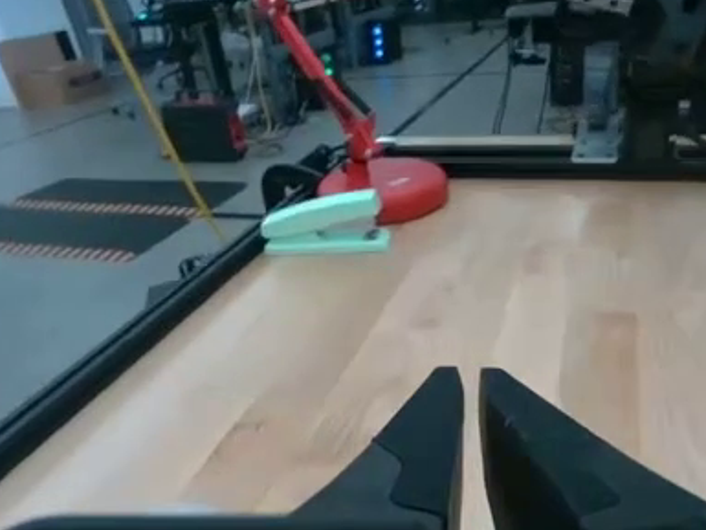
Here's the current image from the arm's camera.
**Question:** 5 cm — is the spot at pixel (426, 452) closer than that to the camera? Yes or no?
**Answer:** no

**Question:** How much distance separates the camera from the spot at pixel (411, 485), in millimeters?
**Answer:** 63 mm

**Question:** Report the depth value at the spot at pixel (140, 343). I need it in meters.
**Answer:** 0.464 m

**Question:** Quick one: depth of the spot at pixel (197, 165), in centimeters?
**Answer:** 401.6 cm

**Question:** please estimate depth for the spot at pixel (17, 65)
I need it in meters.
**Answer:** 5.484 m

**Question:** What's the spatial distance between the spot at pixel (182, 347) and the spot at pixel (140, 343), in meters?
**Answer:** 0.031 m

